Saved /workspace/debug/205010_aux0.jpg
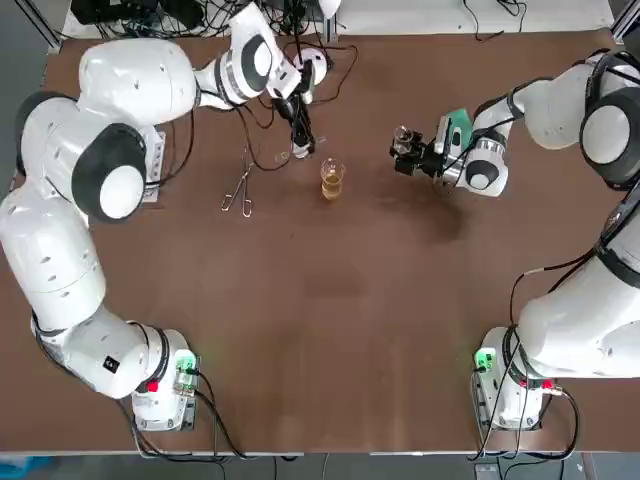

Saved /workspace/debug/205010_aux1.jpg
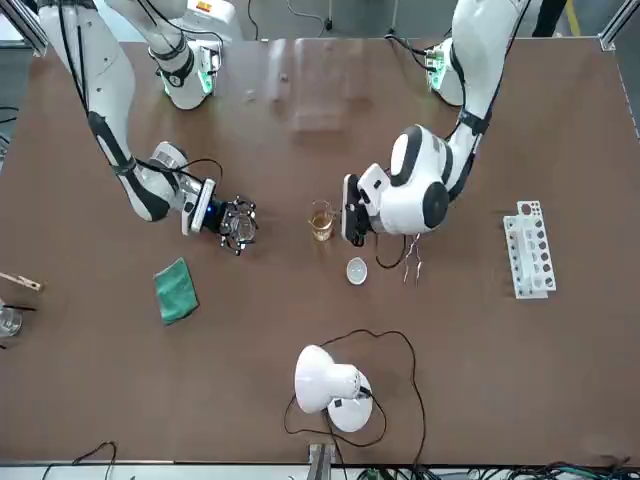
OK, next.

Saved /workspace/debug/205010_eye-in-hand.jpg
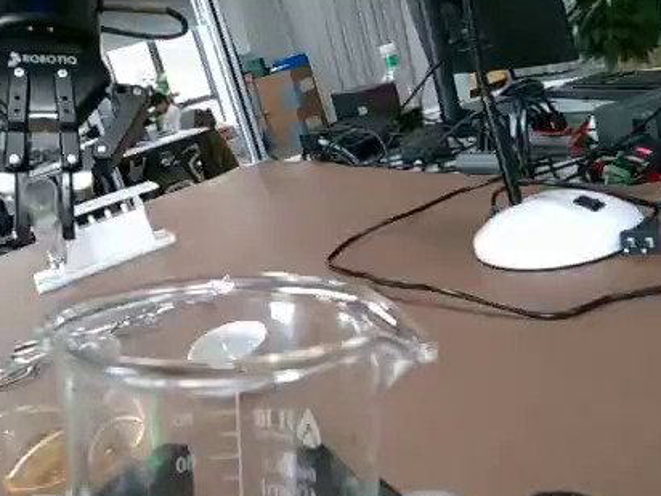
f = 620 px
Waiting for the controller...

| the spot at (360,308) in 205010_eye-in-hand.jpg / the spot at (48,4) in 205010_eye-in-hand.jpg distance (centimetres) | 30.7 |
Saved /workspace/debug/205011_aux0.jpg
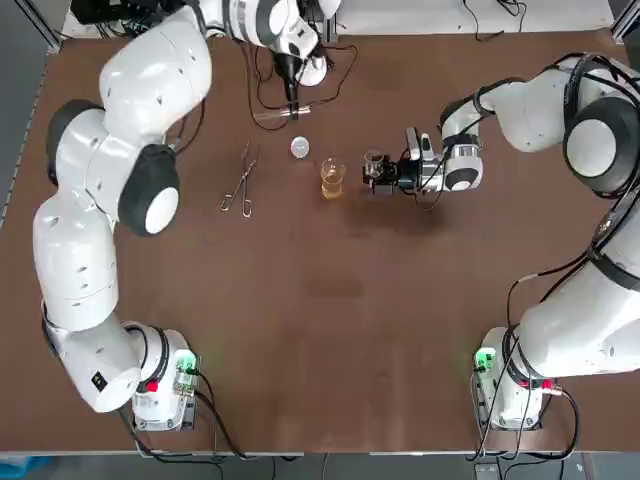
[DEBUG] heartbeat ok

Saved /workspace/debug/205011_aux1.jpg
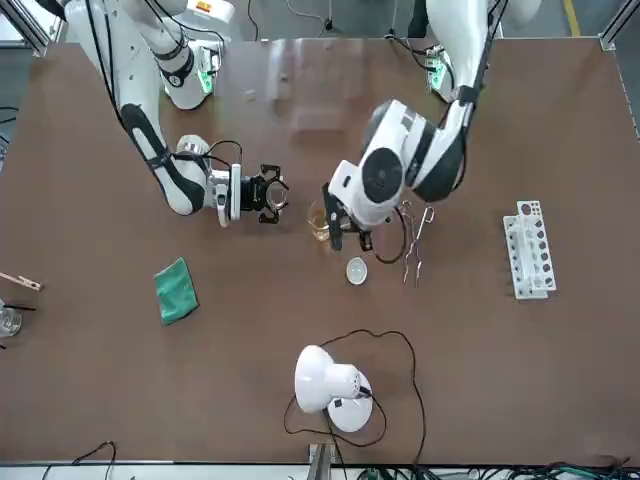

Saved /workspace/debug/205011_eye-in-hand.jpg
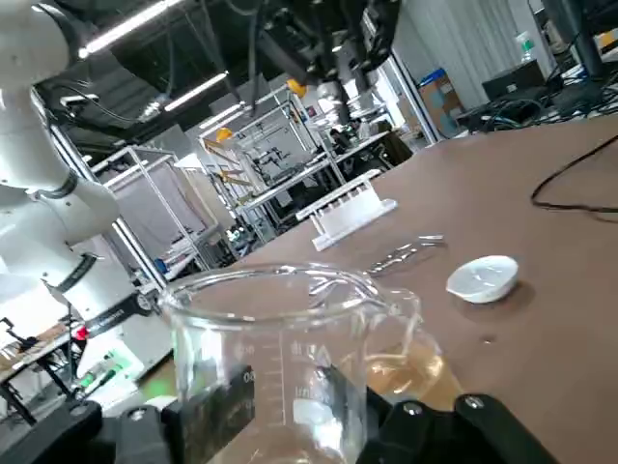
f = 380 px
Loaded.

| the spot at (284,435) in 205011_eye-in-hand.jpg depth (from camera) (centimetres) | 11.9 |
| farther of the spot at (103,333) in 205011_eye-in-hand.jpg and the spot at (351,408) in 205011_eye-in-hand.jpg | spot at (103,333) in 205011_eye-in-hand.jpg |
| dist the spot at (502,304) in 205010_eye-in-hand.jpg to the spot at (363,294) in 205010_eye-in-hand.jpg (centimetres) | 32.1 |
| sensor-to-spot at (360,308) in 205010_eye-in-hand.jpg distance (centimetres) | 16.9 |
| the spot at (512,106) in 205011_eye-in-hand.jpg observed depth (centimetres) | 98.5 |
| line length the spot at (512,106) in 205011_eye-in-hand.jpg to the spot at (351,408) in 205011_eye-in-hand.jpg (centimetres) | 108.3 |
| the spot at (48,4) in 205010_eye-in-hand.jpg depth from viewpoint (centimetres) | 35.8 |
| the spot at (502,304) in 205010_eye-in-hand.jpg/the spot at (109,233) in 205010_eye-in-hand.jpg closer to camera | spot at (502,304) in 205010_eye-in-hand.jpg |
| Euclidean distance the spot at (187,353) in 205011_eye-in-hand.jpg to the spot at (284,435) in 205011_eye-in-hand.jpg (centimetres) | 4.0 |
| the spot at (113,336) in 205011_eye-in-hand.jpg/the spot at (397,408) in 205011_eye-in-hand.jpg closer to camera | spot at (397,408) in 205011_eye-in-hand.jpg |
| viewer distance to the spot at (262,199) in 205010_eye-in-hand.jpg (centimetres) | 107.8 |
